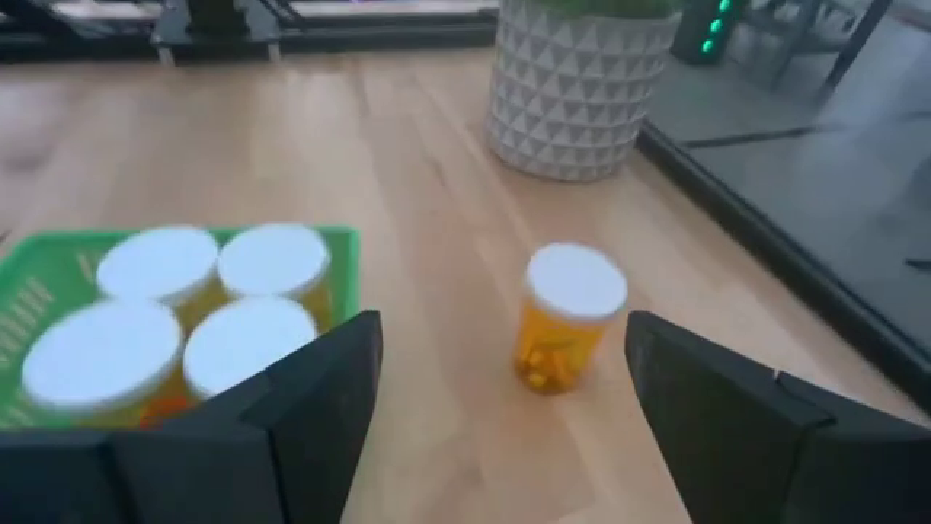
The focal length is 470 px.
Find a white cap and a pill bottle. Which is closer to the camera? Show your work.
White cap: pixel (259, 328), depth ~ 17.4 cm
Pill bottle: pixel (573, 278), depth ~ 21.1 cm
Depths: 17.4 < 21.1
Closer to the camera: white cap
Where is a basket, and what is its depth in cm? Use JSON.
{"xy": [50, 267], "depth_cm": 21.6}
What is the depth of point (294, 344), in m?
0.169
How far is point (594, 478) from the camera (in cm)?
21.3
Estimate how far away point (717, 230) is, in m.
0.356
